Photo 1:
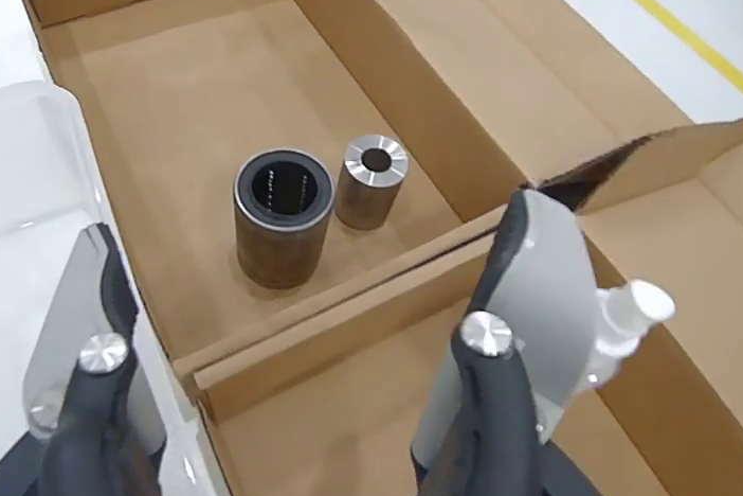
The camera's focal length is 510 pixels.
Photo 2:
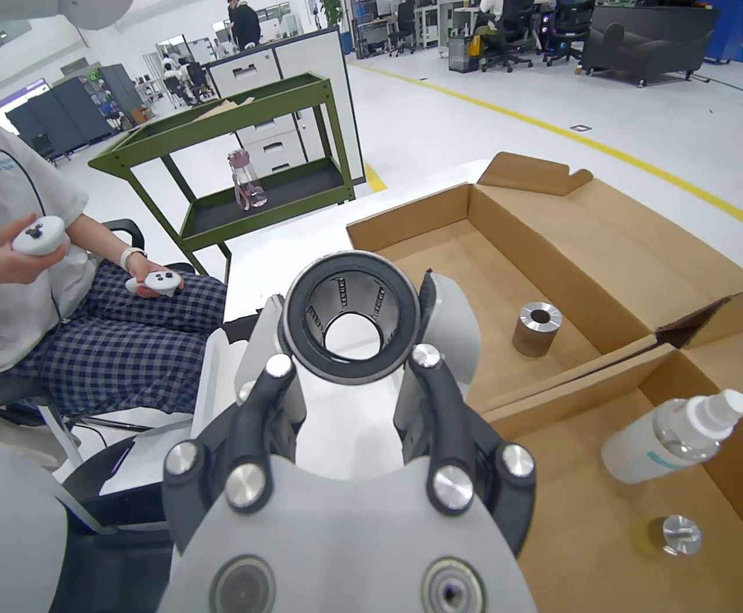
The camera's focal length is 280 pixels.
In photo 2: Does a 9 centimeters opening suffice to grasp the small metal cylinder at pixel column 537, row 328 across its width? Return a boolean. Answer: true
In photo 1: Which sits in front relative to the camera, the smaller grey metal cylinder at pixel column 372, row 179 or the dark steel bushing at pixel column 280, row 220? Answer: dark steel bushing
